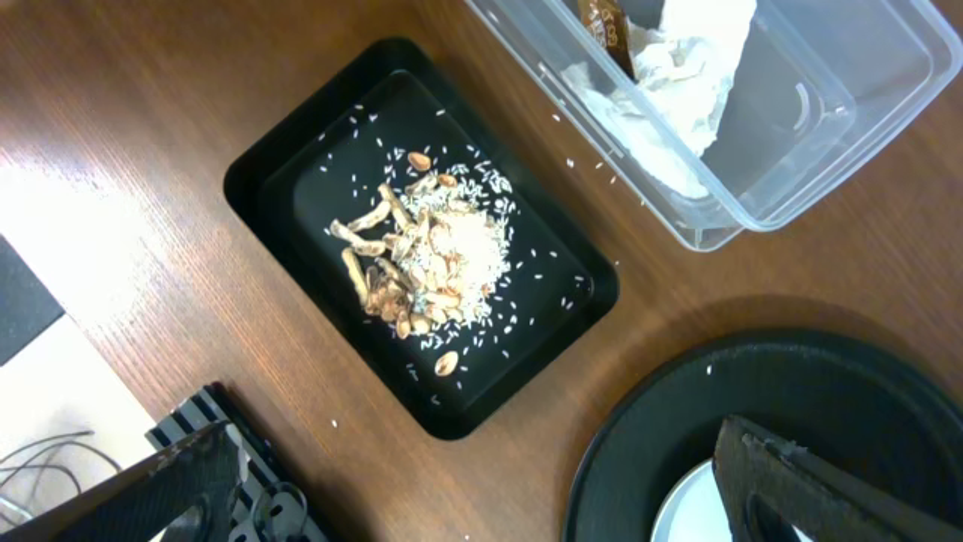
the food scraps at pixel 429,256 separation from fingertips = 315 millimetres.
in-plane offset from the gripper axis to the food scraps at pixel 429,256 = Left: 44 millimetres, then down: 94 millimetres.
